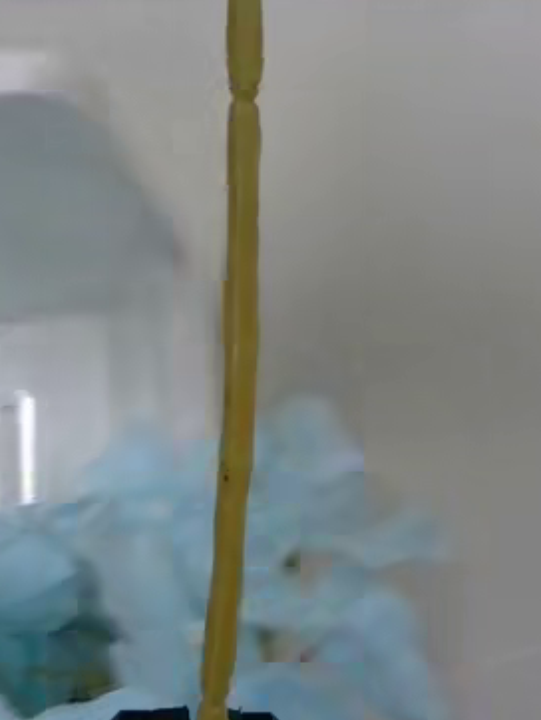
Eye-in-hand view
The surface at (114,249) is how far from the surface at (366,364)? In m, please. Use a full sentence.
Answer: The Euclidean distance from the surface at (366,364) to the surface at (114,249) measures 0.105 metres.
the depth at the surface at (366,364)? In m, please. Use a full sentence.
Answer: The surface at (366,364) has a depth from the camera of 0.298 metres.
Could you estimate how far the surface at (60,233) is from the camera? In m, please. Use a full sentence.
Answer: Looking through the camera, the surface at (60,233) is about 0.242 metres away.
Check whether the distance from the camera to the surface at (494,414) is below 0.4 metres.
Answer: yes
